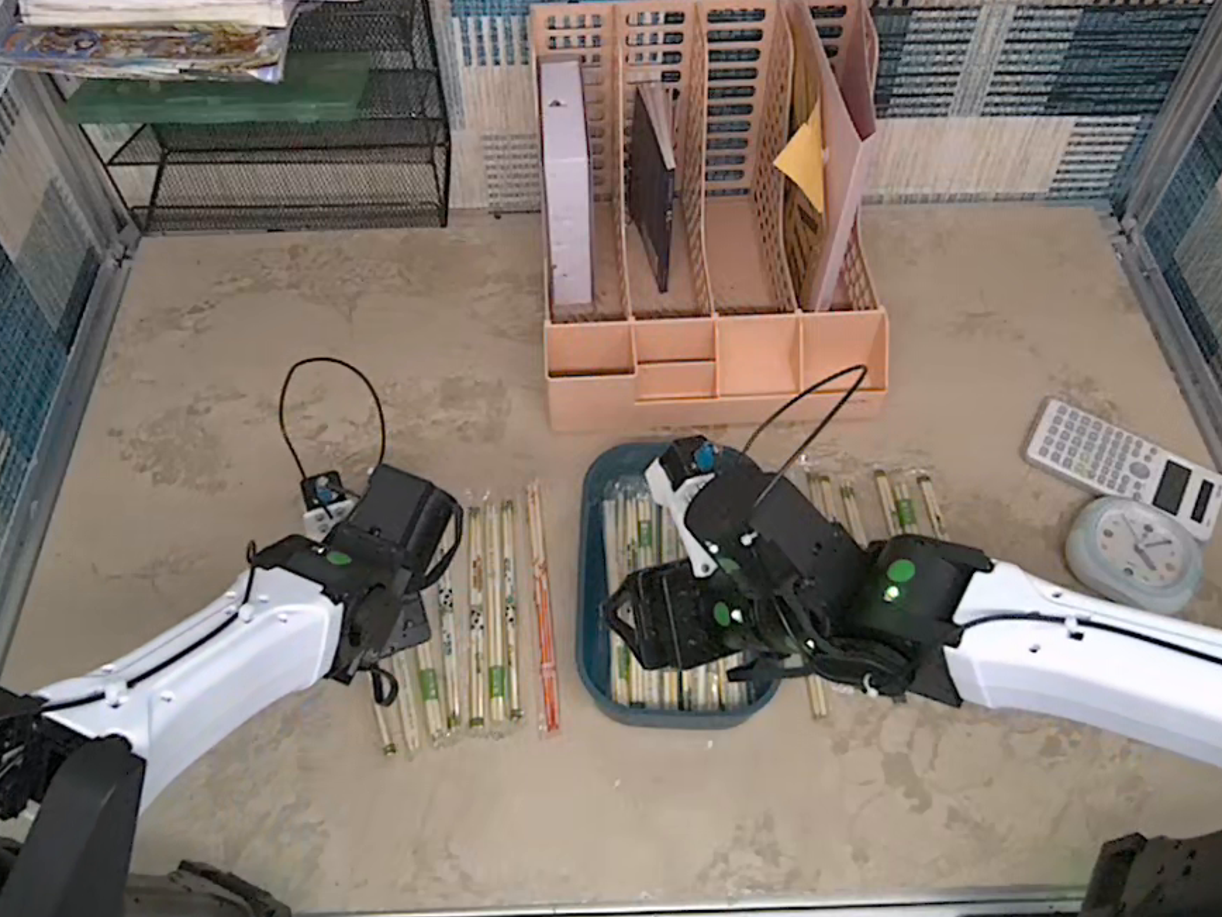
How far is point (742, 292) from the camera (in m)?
1.149
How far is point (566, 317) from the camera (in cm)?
113.8
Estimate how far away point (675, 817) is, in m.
0.833
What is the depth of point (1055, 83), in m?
1.148
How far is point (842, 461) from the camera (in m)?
1.022
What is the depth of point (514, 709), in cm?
87.1
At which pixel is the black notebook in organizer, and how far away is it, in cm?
(648, 159), 103.9 cm
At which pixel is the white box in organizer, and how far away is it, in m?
(563, 93), 1.048 m
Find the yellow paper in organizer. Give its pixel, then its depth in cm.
(801, 159), 90.6 cm
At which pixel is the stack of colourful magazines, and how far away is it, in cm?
(141, 37), 84.2 cm
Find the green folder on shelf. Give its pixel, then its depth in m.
(299, 97), 0.964 m
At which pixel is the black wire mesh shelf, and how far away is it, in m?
(389, 169), 1.221 m
